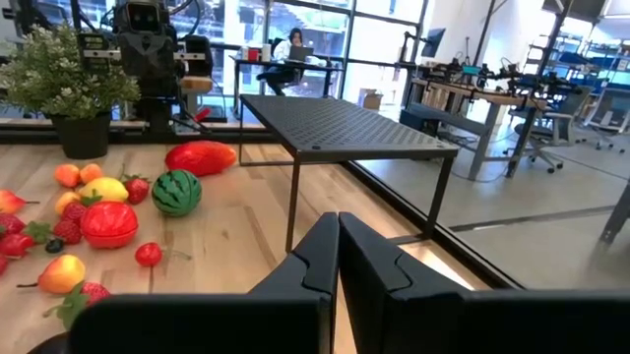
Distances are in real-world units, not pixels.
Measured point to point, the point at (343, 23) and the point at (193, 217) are 165.7in apart.
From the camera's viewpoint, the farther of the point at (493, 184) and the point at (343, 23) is the point at (343, 23).
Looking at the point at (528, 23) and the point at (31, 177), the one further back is the point at (528, 23).
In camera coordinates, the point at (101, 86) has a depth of 19.8in.
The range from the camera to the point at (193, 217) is 16.8in.
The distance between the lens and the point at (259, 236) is 16.0in.
